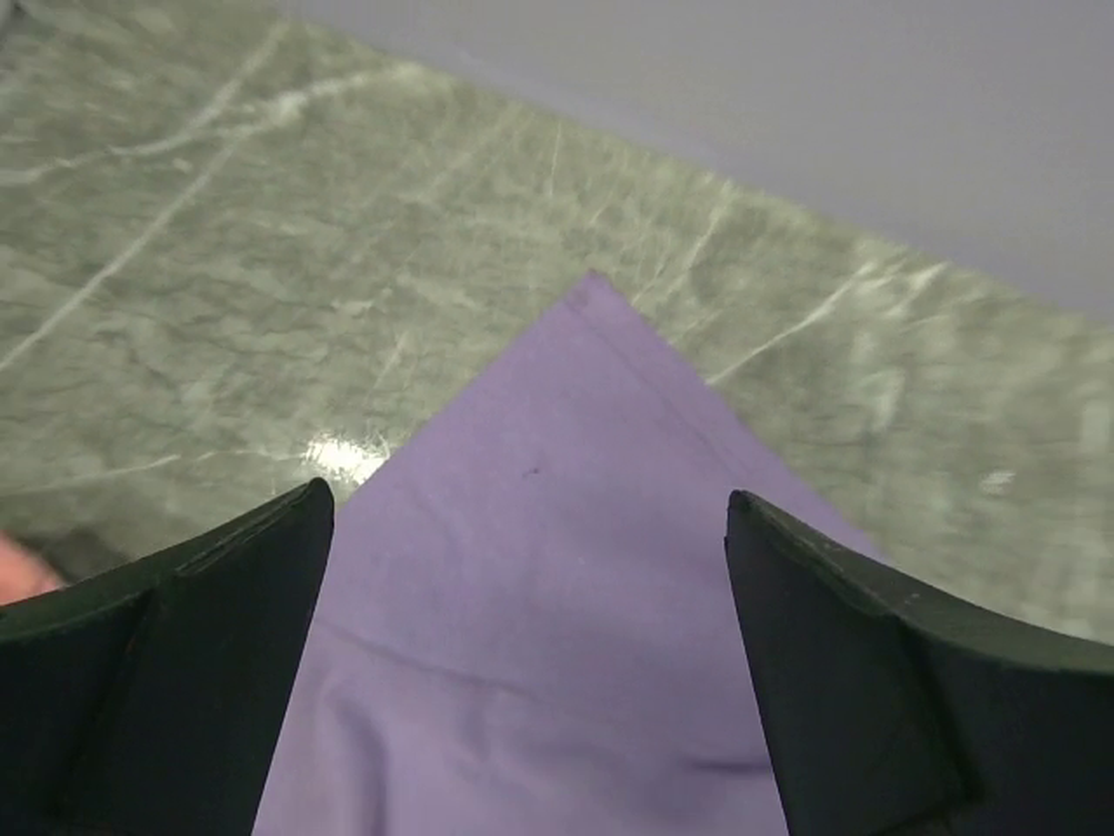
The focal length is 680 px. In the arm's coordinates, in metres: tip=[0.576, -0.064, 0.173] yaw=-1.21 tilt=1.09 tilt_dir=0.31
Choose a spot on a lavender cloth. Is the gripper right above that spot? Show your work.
Lavender cloth: at (524, 662)
Where the gripper would land: (510, 532)
Gap right in the image: about 0.008 m
Gap up in the image: about -0.053 m
Image right, in the arm's axes = (cos(yaw), sin(yaw)) = (cos(-1.21), sin(-1.21)) = (0.353, -0.936)
Image up, in the arm's axes = (-sin(yaw), cos(yaw)) = (0.936, 0.353)
Move = gap right * image right + gap up * image up = 0.008 * (0.353, -0.936) + (-0.053) * (0.936, 0.353) = (-0.047, -0.026) m
New position = tip + move = (0.576, -0.064) + (-0.047, -0.026) = (0.529, -0.090) m
Length of the move = sqrt((-0.047)^2 + (-0.026)^2) = 0.054 m
Lined up (within 0.02 m)? 0.054 >= 0.02, so no
